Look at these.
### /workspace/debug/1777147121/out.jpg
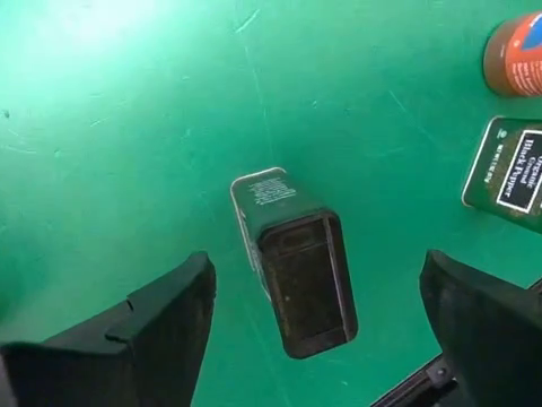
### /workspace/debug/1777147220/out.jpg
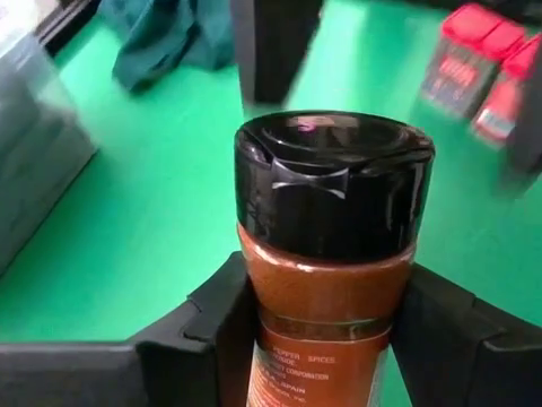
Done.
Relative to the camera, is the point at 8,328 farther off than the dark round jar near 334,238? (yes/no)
yes
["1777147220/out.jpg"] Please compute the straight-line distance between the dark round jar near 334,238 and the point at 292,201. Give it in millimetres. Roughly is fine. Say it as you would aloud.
eleven millimetres
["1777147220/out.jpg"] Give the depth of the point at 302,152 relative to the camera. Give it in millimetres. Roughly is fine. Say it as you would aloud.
seventy millimetres
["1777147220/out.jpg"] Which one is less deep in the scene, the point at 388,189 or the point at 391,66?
the point at 388,189
